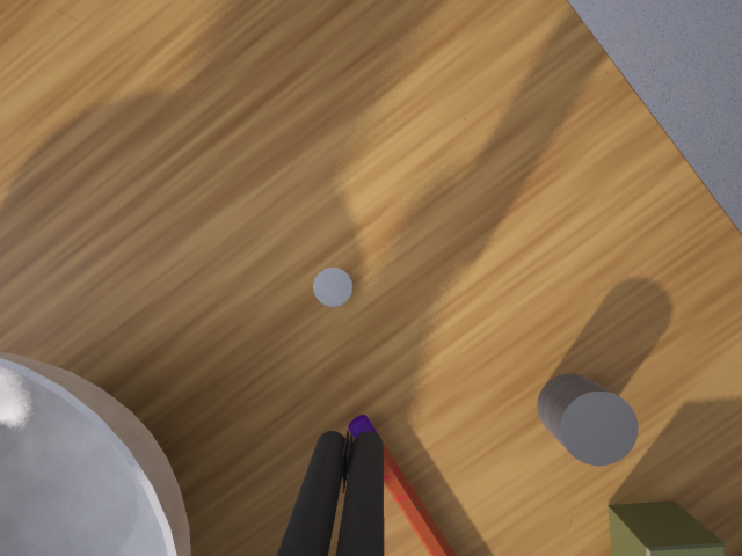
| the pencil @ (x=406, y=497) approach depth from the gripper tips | 1.2 in |
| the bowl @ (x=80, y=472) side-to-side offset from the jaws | left by 5.3 in |
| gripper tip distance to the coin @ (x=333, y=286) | 2.8 in |
